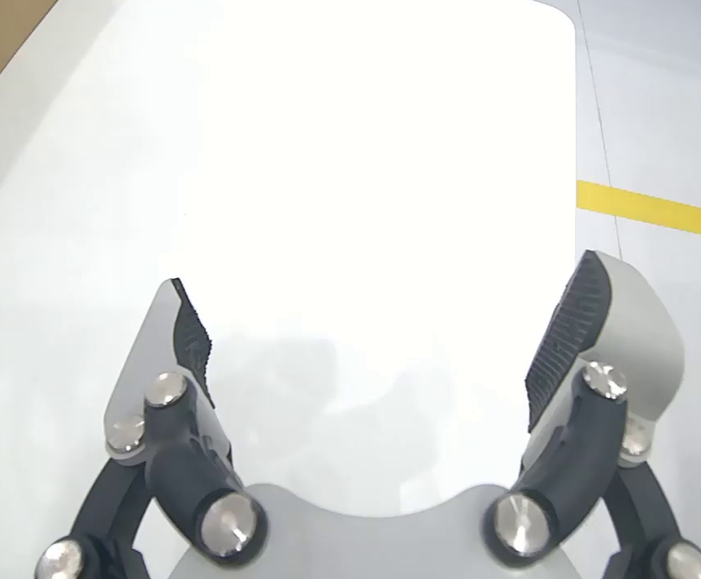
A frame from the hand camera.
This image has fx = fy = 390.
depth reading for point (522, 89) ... 32 centimetres
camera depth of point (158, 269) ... 26 centimetres
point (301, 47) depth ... 33 centimetres
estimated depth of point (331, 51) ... 33 centimetres
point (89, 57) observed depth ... 31 centimetres
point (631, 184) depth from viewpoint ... 103 centimetres
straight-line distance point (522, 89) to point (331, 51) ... 17 centimetres
